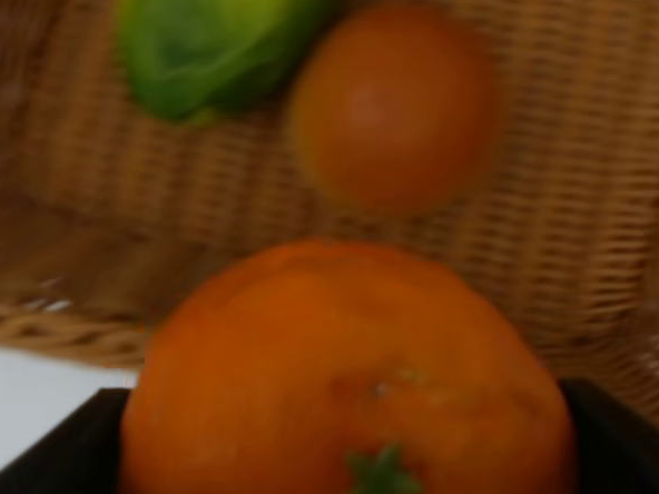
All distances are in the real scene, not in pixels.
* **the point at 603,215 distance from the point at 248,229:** 128 mm
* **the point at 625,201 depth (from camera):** 245 mm
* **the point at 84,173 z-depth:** 242 mm
